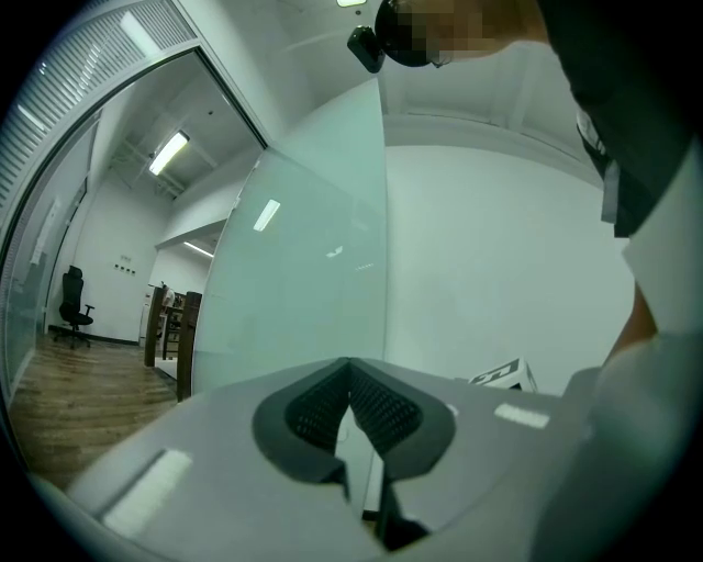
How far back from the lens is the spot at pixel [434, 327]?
0.626 metres

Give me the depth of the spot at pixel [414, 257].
0.720 metres

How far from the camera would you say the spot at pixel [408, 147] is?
0.923 metres

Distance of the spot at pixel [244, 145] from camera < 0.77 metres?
no

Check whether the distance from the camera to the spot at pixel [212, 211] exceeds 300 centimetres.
no

